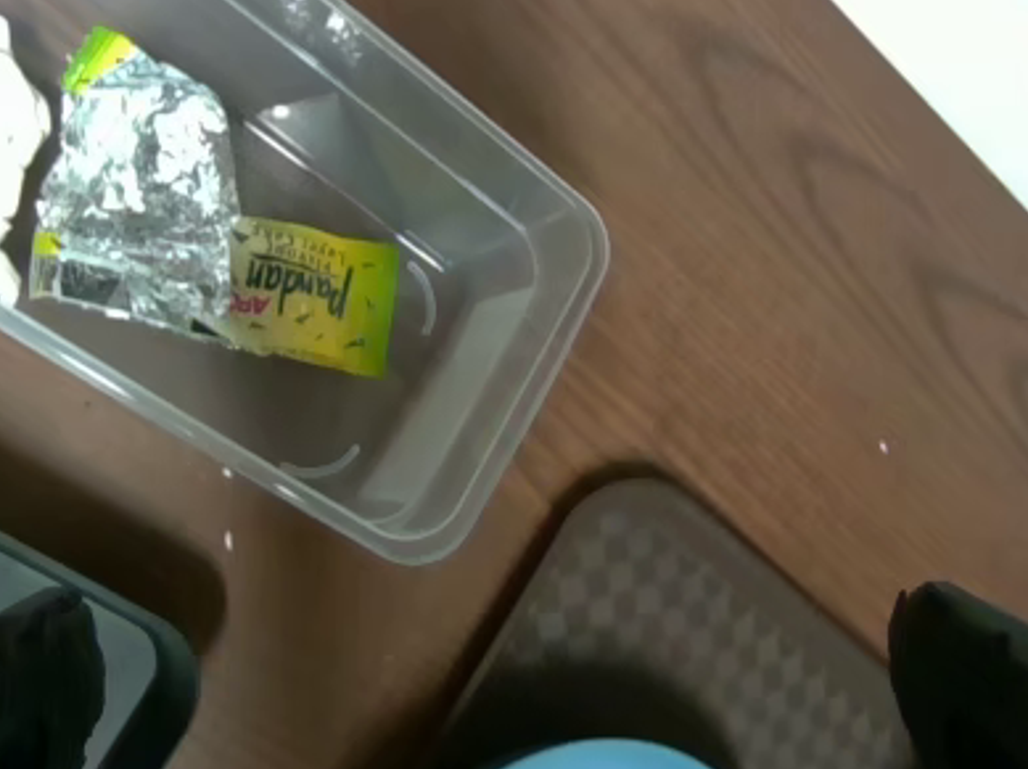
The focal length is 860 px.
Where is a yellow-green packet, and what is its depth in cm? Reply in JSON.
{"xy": [310, 276], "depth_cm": 33.1}
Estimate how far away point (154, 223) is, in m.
0.295
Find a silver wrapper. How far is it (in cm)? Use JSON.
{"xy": [141, 212], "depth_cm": 29.3}
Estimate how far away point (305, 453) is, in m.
0.330
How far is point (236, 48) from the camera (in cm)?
29.8
